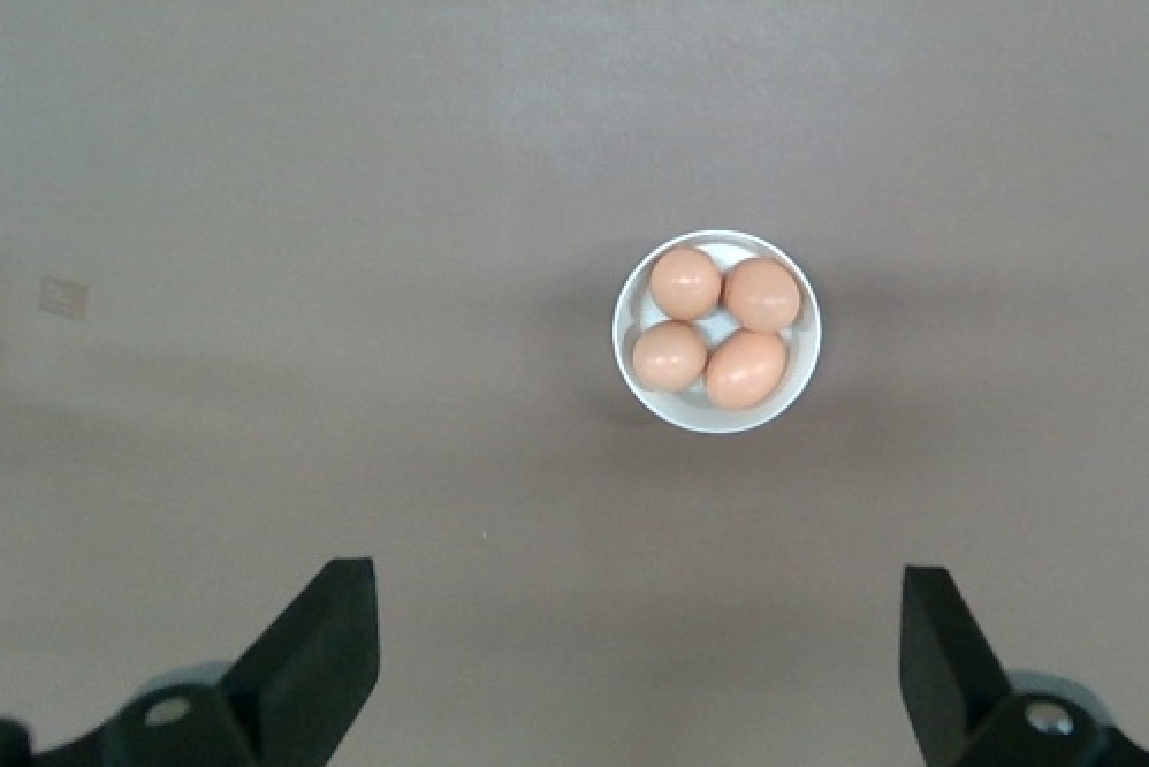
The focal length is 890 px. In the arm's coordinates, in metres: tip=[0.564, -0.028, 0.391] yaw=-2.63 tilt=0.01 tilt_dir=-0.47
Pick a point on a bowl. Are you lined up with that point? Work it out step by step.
Bowl: pixel (687, 406)
Spot straight below the gripper: (685, 300)
Offset right in the picture ≈ 0.000 m
Offset up in the picture ≈ -0.065 m
Picture right, in the arm's axes = (cos(yaw), sin(yaw)) = (cos(-2.63), sin(-2.63)) = (-0.872, -0.490)
Picture up, in the arm's axes = (-sin(yaw), cos(yaw)) = (0.490, -0.872)
Move = offset right × picture right + offset up × picture up = 0.000 × (-0.872, -0.490) + (-0.065) × (0.490, -0.872) = (-0.032, 0.057) m
Target = tip + move = (0.564, -0.028) + (-0.032, 0.057) = (0.532, 0.029) m
Length of the move = √((-0.032)² + 0.057²) = 0.065 m
Lined up (within 0.02 m)? 0.065 ≥ 0.02, so no
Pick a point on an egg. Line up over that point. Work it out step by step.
Egg: pixel (742, 371)
Spot straight below the gripper: (685, 300)
Offset right in the picture ≈ 0.032 m
Offset up in the picture ≈ -0.042 m
Picture right, in the arm's axes = (cos(yaw), sin(yaw)) = (cos(-2.63), sin(-2.63)) = (-0.872, -0.490)
Picture up, in the arm's axes = (-sin(yaw), cos(yaw)) = (0.490, -0.872)
Move = offset right × picture right + offset up × picture up = 0.032 × (-0.872, -0.490) + (-0.042) × (0.490, -0.872) = (-0.048, 0.021) m
Target = tip + move = (0.564, -0.028) + (-0.048, 0.021) = (0.516, -0.007) m
Length of the move = √((-0.048)² + 0.021²) = 0.052 m
Lined up to begin with (within 0.02 m)? 0.052 ≥ 0.02, so no
